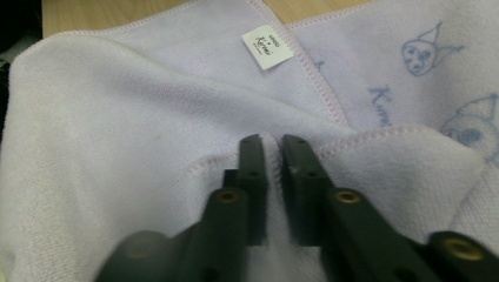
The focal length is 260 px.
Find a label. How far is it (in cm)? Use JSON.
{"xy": [267, 47], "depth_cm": 16.0}
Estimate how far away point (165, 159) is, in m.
0.129
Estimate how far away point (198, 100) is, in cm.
13.4
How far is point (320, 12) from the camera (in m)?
0.178
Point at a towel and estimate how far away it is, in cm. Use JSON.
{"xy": [118, 118], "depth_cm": 14.8}
